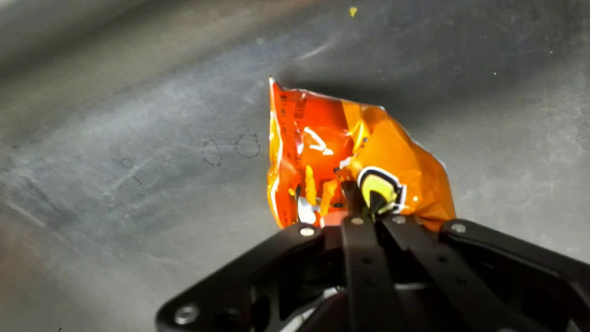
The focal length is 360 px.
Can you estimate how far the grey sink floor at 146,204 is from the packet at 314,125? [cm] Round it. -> 15
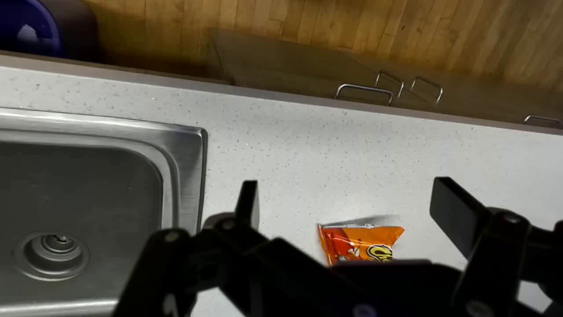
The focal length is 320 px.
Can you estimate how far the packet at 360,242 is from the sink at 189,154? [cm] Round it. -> 27
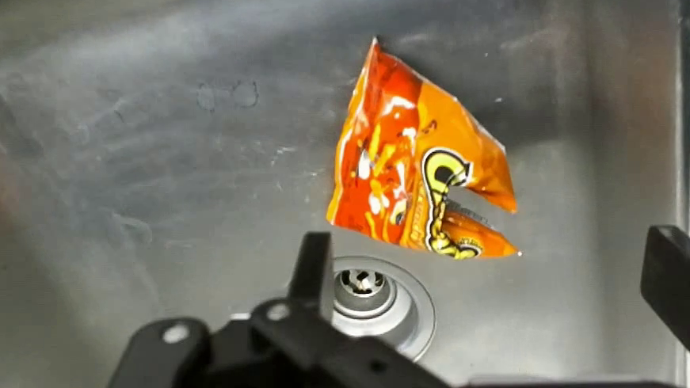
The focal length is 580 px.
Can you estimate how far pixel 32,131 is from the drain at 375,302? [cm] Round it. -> 26
